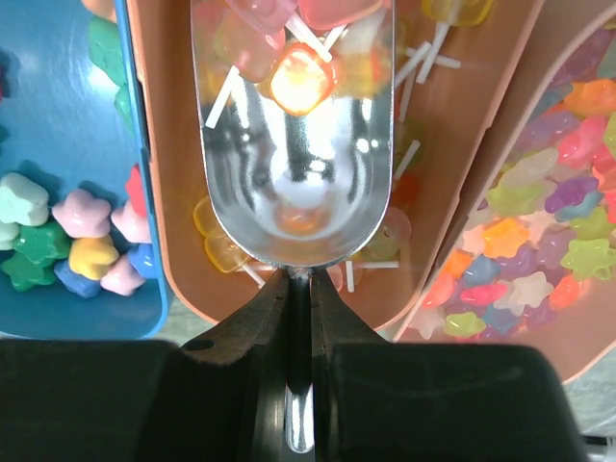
The camera is separated from the spot at (18, 308) by 0.18 m.
The estimated depth of the spot at (343, 165) from the camera is 0.12 m.
In this photo, of the spot at (586, 102) and the spot at (135, 223), the more distant one is the spot at (135, 223).
The camera is separated from the spot at (580, 66) by 0.12 m.
The distance from the spot at (164, 254) to the spot at (18, 308) is 0.10 m.
Measured point to point, the spot at (586, 102) and the spot at (135, 223) are 0.18 m apart.
